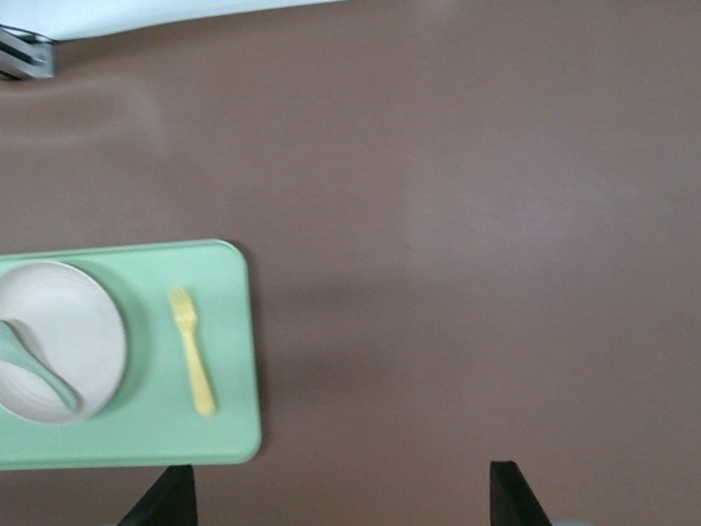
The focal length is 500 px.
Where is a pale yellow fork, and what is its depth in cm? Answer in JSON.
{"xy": [192, 350], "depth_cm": 59.5}
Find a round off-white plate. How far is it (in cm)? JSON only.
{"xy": [82, 324], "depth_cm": 60.4}
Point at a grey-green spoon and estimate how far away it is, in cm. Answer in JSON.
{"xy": [30, 363], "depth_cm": 60.1}
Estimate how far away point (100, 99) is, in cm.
59.0
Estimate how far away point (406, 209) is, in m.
0.566
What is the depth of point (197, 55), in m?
0.575
